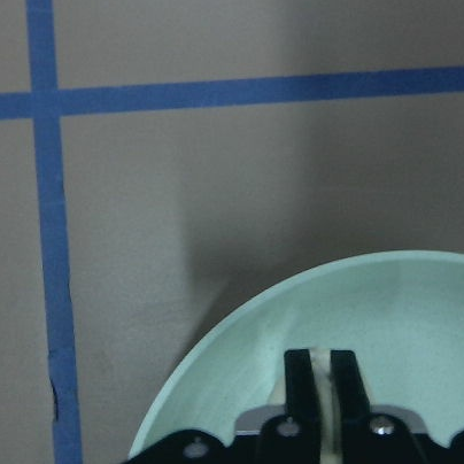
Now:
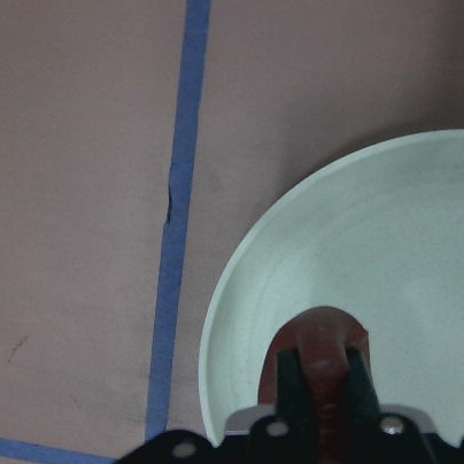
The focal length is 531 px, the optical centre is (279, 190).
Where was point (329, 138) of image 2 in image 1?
[217, 287]
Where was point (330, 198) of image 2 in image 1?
[228, 357]
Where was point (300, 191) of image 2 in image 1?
[191, 361]
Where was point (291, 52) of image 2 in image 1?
[158, 206]
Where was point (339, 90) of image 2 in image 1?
[217, 235]
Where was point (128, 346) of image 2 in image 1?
out of view
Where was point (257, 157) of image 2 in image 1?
[145, 324]
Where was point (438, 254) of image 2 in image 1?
hidden
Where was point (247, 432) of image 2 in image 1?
on the gripper
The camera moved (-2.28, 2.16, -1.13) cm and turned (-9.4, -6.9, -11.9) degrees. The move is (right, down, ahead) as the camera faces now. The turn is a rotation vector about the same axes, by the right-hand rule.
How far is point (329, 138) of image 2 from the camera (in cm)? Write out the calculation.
In image 1: (217, 287)
Lens distortion: small
With the camera's turn undone = (217, 287) rotated by (9.4, 6.9, 11.9) degrees = (272, 191)
Shift in x = 272 − 329 = -57 px
Pixels from centre = 272 − 279 = -7 px
Depth = (focal length × move right − pixels from centre × move ahead) / shift = (531 × (-2.28) − (-7) × (-1.13)) / (-57) = (-1210.68 − 7.91) / (-57) = -1218.59 / (-57) = 21.4 cm
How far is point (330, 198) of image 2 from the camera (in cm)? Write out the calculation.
In image 1: (228, 357)
Lens distortion: small
With the camera's turn undone = (228, 357) rotated by (9.4, 6.9, 11.9) degrees = (269, 258)
Shift in x = 269 − 330 = -61 px
Pixels from centre = 269 − 279 = -10 px
Depth = (focal length × move right − pixels from centre × move ahead) / shift = (531 × (-2.28) − (-10) × (-1.13)) / (-61) = (-1210.68 − 11.3) / (-61) = -1221.98 / (-61) = 20.0 cm
